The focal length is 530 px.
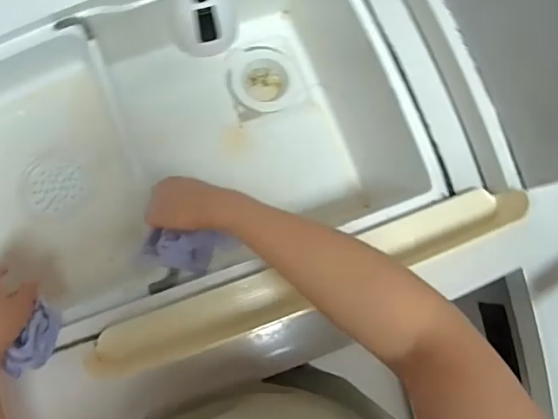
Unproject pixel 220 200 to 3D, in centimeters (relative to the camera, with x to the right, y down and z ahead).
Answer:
(-5.1, -0.8, 46.8)

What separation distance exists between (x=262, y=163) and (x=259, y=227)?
0.35 metres

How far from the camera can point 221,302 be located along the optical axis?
0.53 m

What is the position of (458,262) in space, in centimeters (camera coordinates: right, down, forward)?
(21.6, 5.9, 61.1)

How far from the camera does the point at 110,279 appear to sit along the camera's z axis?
0.66 metres

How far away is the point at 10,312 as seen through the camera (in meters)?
0.45

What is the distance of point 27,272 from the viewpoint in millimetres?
632

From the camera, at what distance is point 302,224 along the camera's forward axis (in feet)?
1.44

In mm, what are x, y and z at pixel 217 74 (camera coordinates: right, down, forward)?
(-89, -206, 793)

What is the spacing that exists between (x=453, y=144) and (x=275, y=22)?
1.326 ft

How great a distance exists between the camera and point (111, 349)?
1.650 feet

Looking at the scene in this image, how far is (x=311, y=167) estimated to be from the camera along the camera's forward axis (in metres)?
0.79

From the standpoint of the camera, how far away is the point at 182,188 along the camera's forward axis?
50.5 centimetres

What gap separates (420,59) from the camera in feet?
2.04
